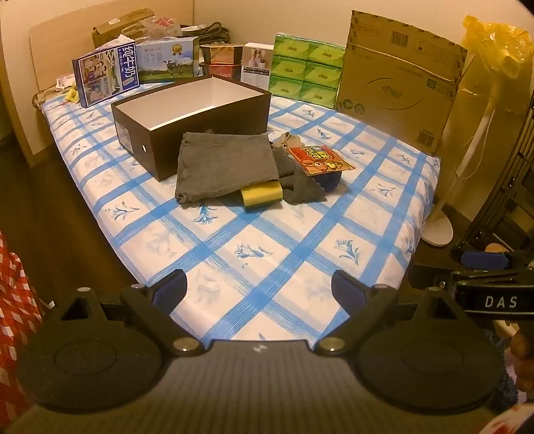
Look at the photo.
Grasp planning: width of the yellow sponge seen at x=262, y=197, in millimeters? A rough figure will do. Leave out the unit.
40

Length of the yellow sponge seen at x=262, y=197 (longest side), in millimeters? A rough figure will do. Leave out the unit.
72

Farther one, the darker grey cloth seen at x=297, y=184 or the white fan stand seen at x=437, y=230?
white fan stand

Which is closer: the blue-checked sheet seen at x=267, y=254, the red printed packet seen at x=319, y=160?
blue-checked sheet

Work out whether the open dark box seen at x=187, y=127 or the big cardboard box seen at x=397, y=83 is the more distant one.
big cardboard box

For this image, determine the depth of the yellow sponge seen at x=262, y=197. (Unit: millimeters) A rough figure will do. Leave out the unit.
433

